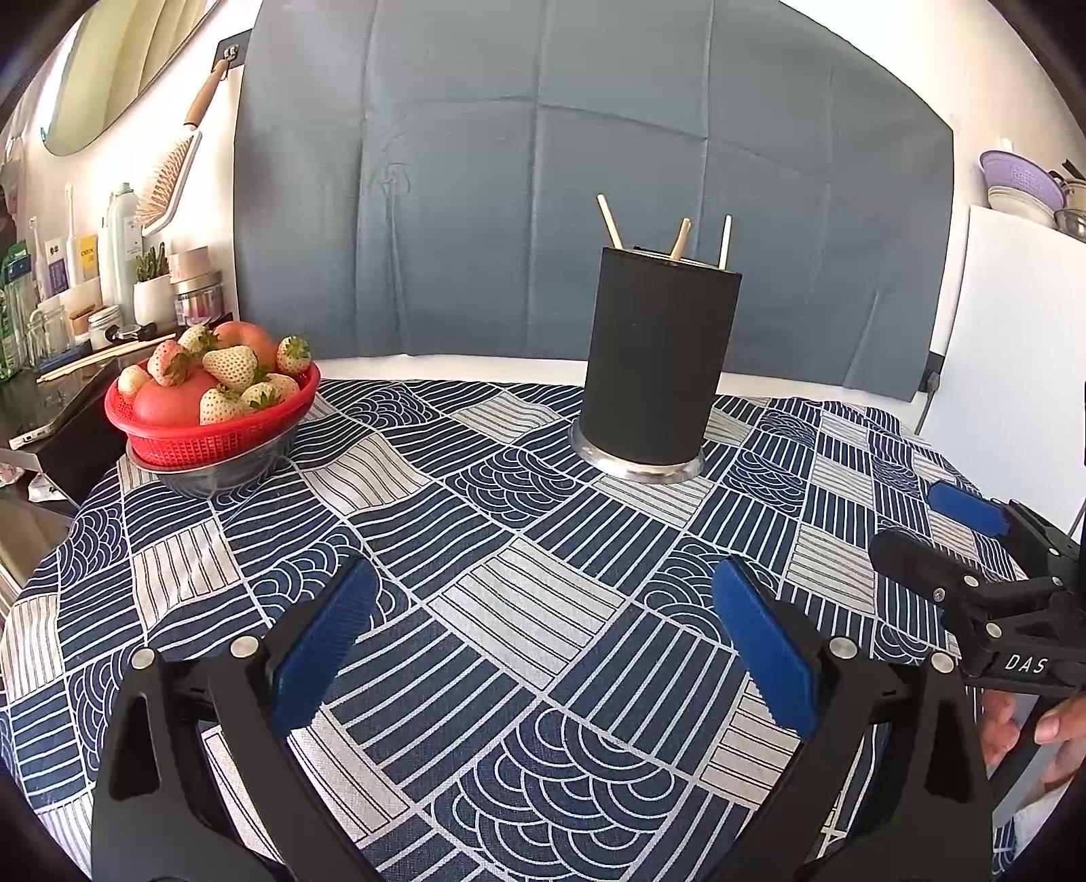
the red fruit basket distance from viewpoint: 18.5 centimetres
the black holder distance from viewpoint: 27.1 centimetres
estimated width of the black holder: 9.7 centimetres
